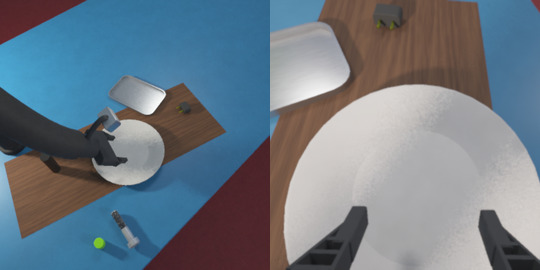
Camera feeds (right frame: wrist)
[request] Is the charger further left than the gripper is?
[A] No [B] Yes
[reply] B
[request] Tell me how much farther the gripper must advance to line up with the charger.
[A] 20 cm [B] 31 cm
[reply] A
